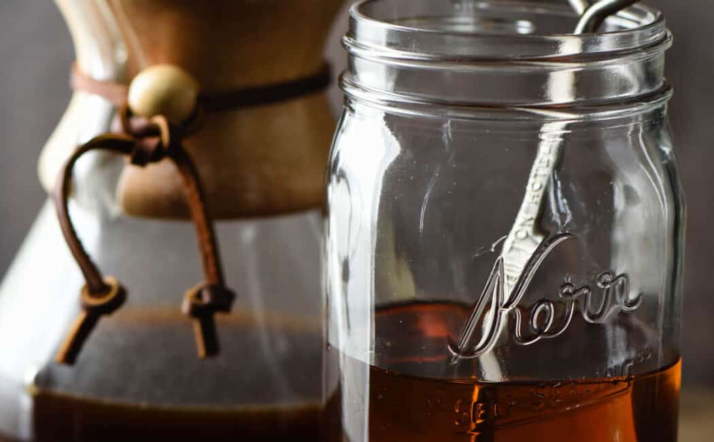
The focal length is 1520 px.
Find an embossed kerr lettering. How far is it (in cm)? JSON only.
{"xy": [541, 309], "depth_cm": 38.6}
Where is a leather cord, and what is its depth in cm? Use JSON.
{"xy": [141, 155], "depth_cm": 43.6}
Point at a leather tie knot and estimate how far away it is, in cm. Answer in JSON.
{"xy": [205, 313], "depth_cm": 43.9}
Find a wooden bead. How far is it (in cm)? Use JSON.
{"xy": [163, 93], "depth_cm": 43.7}
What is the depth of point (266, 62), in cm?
45.2
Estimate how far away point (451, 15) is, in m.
0.431
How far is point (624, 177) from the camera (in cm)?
38.4
